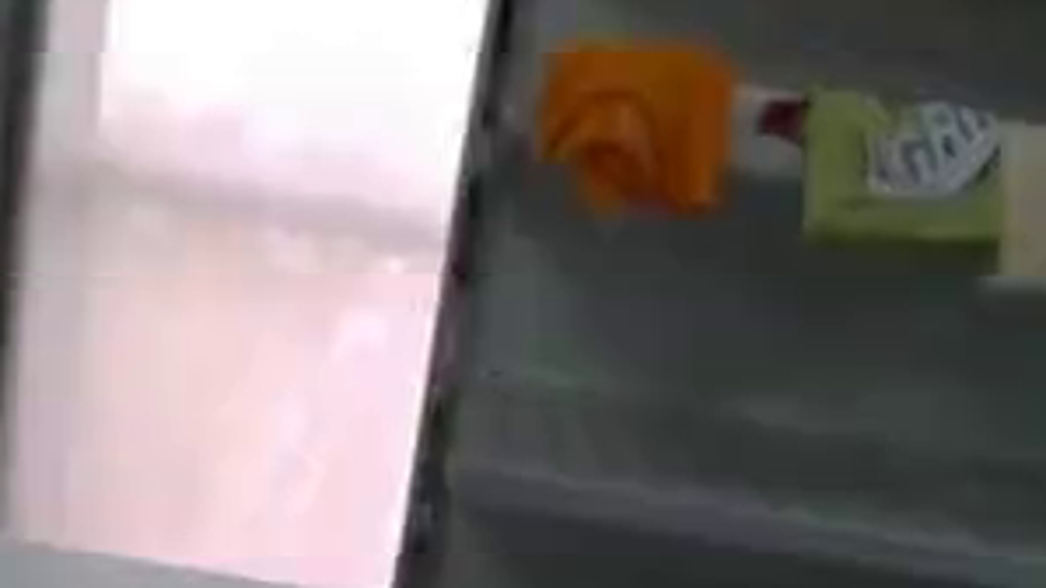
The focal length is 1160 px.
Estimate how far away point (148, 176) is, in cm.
170.8
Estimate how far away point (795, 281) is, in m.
1.504
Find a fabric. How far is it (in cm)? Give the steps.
Pixel: (631, 120)
Edge pixels: (539, 122), (728, 131)
Apparent size = √((728 − 539)² + (131 − 122)²) = 189 px
Actual size ≈ 17.9 cm
Depth = focal length × actual size ÷ apparent size = 1160 × 17.9 ÷ 189 = 109.9 cm
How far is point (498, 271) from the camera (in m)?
1.503
